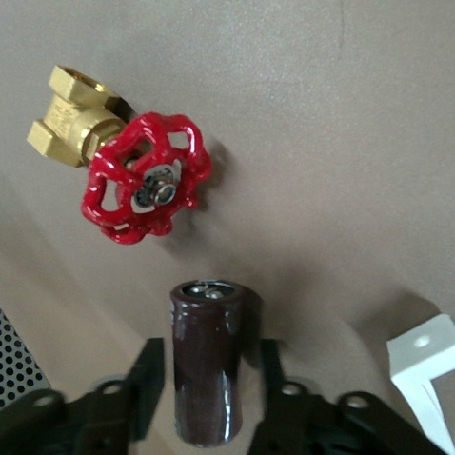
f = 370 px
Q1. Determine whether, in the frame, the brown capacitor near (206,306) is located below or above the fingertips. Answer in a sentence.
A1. The brown capacitor near (206,306) appears above the fingertips in the frame.

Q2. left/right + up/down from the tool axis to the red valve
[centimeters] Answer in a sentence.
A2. To line the gripper up with the red valve, it should move 1.5 cm to the left and 8.3 cm up.

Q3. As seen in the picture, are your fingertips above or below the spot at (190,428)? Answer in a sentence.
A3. The fingertips appear above the spot at (190,428) in the picture.

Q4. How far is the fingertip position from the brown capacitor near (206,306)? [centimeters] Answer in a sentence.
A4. The brown capacitor is located 4.5 cm from the end effector's fingertips.

